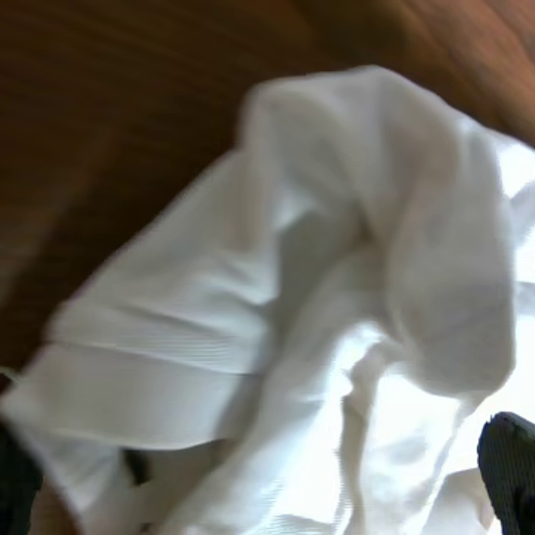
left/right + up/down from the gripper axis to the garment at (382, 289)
Right by 2.4 cm / up by 2.8 cm.
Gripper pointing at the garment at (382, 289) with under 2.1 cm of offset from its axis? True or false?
False.
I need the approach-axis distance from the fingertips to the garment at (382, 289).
1.1 cm.
